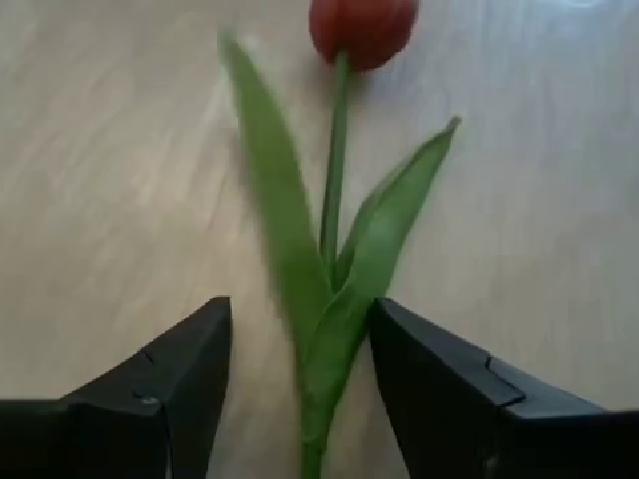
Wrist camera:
> What planar nudge makes the fingers point straight at the leaves at pixel 326,375? Reply in plain English.
Approximately 5 mm to the right and 8 mm down.
